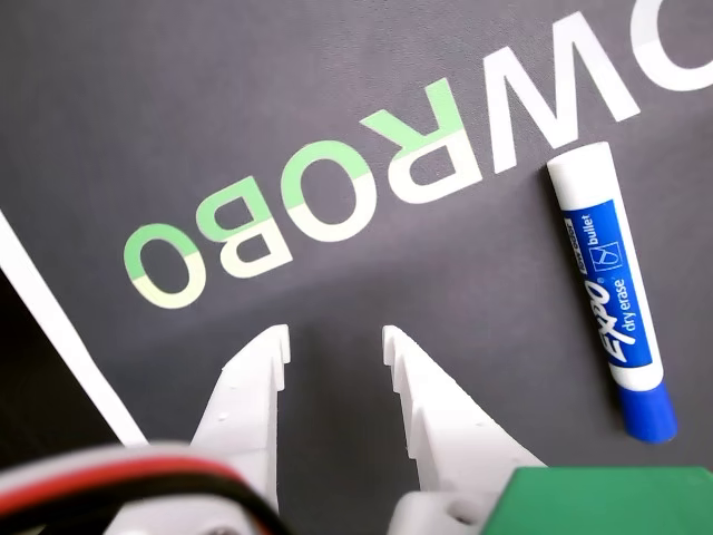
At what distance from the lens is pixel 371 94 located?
0.147 m

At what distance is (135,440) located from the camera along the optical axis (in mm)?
219

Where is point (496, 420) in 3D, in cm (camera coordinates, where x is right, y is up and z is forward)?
(6.5, -6.8, 17.9)

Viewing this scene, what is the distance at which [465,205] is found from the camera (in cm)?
15.3

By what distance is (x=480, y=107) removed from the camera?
5.61 inches

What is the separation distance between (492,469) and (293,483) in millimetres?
165

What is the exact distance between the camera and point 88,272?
0.191 metres

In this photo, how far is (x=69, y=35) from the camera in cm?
15.9

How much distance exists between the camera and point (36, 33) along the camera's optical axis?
0.161m

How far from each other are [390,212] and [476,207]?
34mm

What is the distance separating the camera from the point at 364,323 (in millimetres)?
175

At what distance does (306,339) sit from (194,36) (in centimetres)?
13.4

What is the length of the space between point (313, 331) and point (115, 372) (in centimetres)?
11.4

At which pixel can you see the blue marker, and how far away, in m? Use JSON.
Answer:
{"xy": [613, 289], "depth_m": 0.137}

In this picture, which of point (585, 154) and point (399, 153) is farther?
point (399, 153)

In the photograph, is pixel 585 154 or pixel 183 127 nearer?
pixel 585 154

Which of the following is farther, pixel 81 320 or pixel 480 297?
pixel 81 320

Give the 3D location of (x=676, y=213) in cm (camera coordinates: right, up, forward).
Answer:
(11.9, 2.2, 14.2)
